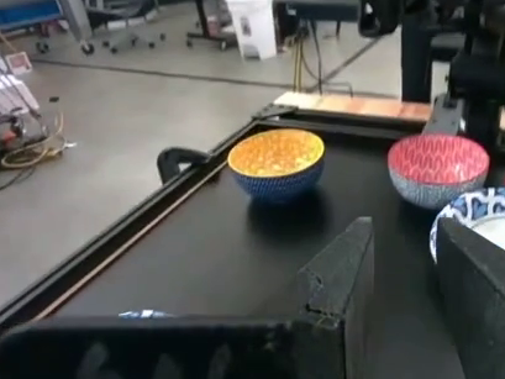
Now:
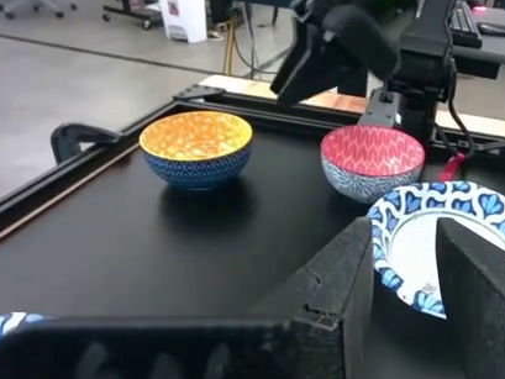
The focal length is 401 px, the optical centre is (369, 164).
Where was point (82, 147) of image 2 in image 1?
[181, 168]
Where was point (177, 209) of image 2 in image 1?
[261, 221]
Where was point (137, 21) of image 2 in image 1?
[215, 44]
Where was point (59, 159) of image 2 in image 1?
[164, 180]
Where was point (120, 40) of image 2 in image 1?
[202, 62]
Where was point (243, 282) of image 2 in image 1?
hidden
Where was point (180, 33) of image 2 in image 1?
[253, 51]
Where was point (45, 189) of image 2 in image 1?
[153, 207]
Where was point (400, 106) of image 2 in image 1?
[464, 112]
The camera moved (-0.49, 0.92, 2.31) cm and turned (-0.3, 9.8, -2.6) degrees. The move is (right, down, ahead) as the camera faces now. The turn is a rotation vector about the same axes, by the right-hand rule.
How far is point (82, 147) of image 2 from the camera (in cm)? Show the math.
In image 1: (181, 168)
Lens distortion: small
Without the rotation = (181, 168) rotated by (0.3, -9.8, 2.6) degrees = (89, 155)
Disparity in y = 155 - 147 = 8 px, too small to triangulate
Depth by eye: about 50.0 cm
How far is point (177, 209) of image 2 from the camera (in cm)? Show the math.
In image 1: (261, 221)
Lens distortion: small
Without the rotation = (261, 221) rotated by (0.3, -9.8, 2.6) degrees = (181, 216)
Disparity in y = 216 - 209 = 7 px, too small to triangulate
Depth by eye: about 42.7 cm
